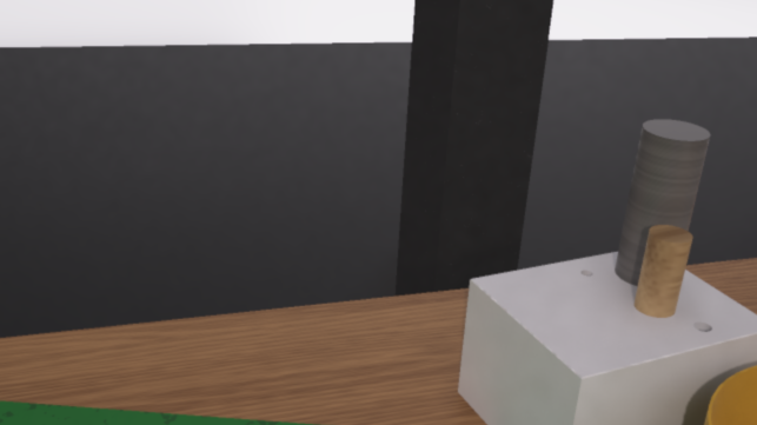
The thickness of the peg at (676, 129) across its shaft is 0.028 metres.
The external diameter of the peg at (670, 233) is 0.017 metres.
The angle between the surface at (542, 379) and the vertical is 0°.
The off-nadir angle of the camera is 66°.
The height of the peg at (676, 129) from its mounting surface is 0.069 metres.
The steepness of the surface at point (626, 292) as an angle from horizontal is 0°.
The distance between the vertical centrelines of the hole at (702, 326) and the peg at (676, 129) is 0.047 metres.
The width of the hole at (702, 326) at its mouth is 0.008 metres.
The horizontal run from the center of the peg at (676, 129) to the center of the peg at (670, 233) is 0.031 metres.
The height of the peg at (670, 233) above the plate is 0.035 metres.
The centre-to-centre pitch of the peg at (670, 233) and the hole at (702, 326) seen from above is 0.022 metres.
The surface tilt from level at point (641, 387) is 90°.
